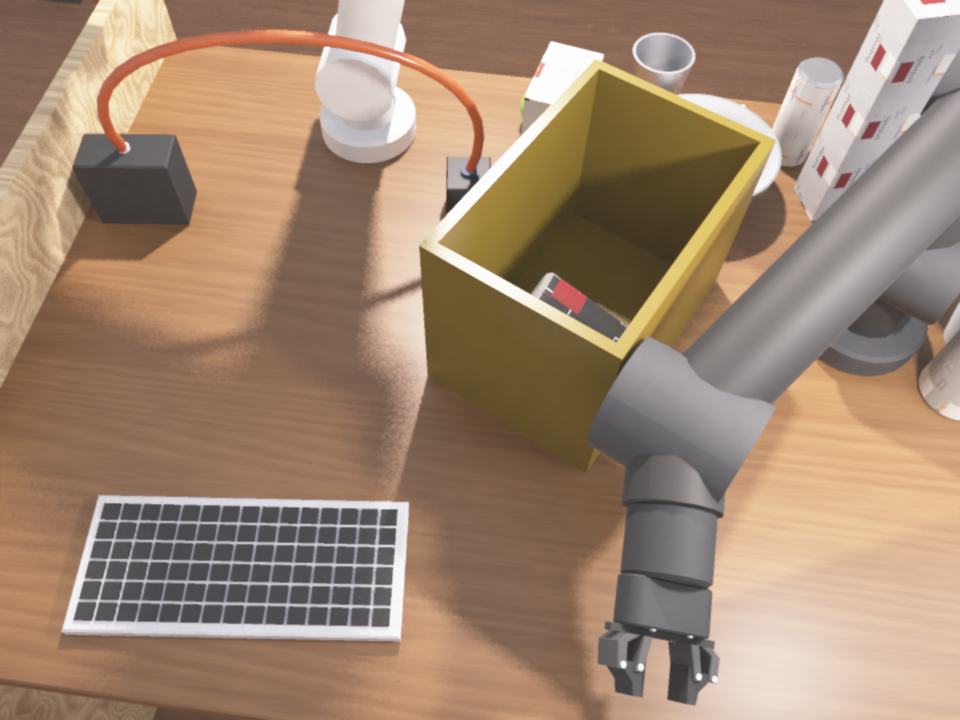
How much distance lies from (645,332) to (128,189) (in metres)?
0.62

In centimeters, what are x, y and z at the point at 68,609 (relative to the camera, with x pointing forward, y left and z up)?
(75.5, 37.1, -22.5)

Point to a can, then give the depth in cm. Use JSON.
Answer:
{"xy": [806, 108], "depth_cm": 99.8}

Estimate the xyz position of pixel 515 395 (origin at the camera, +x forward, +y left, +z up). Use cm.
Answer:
(81.7, -3.5, -3.5)

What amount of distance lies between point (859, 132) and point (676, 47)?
28.3 centimetres

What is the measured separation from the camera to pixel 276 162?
1068mm

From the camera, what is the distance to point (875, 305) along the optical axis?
2.820ft

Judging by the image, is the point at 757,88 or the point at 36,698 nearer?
the point at 36,698

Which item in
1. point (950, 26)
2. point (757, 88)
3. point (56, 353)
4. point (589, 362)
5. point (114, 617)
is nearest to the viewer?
point (589, 362)

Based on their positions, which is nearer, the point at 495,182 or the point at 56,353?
the point at 495,182

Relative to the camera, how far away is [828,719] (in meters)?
0.73

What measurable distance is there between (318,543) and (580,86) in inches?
20.18

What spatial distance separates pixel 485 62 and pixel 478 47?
0.07 meters

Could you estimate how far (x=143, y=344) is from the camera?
3.018 feet

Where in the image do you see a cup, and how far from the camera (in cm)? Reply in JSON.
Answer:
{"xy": [663, 59], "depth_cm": 110.4}

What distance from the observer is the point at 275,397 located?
888 millimetres

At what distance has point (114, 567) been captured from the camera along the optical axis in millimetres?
772

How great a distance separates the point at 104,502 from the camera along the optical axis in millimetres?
808

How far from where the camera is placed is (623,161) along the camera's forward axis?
0.92m
